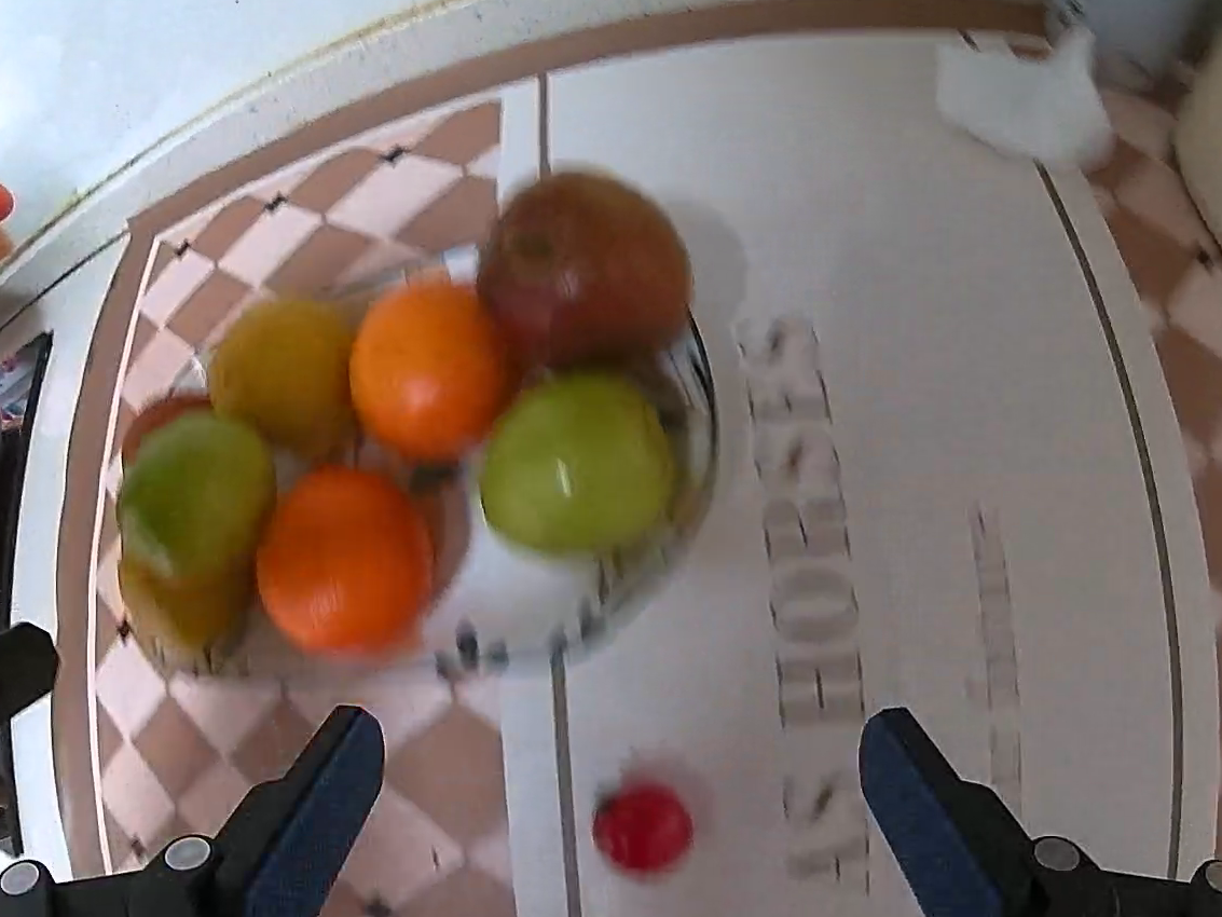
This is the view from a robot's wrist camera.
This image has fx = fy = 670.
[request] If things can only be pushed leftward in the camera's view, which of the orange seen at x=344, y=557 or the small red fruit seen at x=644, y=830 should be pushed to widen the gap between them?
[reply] the orange
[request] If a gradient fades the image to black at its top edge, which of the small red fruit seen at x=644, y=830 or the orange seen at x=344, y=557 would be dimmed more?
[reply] the orange
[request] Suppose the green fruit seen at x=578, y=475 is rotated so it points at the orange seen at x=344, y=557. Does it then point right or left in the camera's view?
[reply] left
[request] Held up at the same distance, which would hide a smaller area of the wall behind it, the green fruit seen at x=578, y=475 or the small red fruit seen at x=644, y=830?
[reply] the small red fruit
